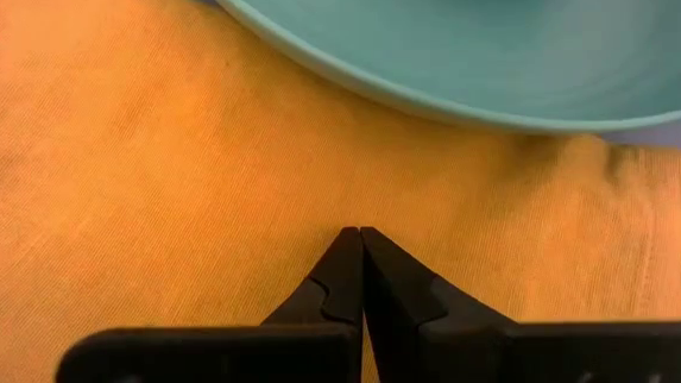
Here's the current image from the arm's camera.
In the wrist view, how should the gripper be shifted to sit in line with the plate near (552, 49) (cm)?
Right by 7.1 centimeters, up by 5.0 centimeters.
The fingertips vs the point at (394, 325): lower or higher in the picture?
Higher.
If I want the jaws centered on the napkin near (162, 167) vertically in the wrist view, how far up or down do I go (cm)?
Up by 2.0 centimeters.
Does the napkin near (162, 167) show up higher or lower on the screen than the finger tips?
Higher.
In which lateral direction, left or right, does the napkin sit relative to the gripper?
Left.
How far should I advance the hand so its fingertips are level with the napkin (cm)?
0.5 centimeters.
